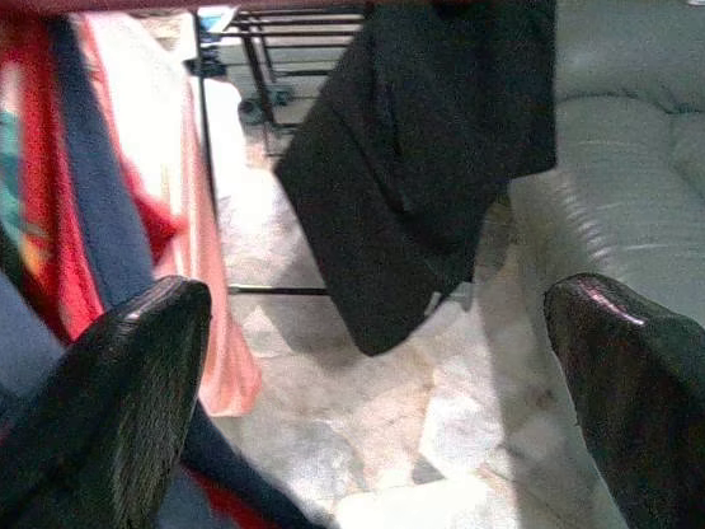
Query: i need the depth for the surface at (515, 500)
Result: Roughly 783 mm from the viewpoint.
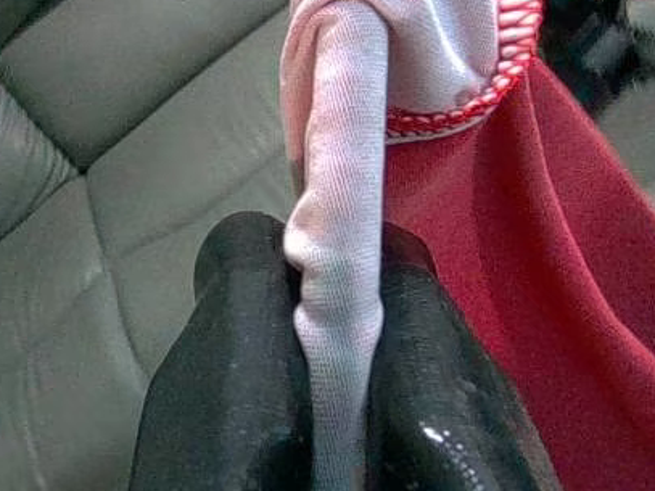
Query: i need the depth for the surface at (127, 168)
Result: Roughly 922 mm from the viewpoint.
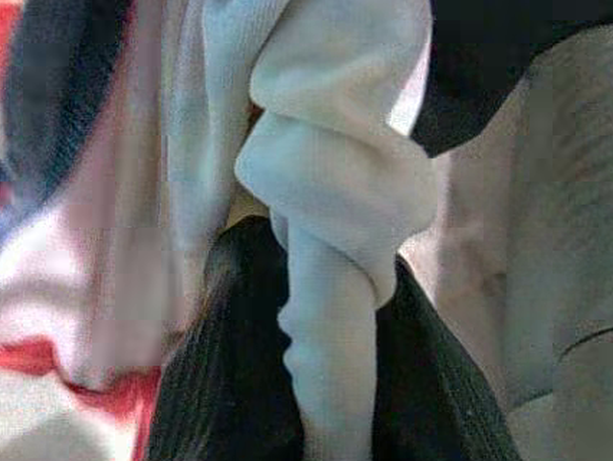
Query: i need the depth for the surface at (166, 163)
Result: Roughly 100 mm from the viewpoint.
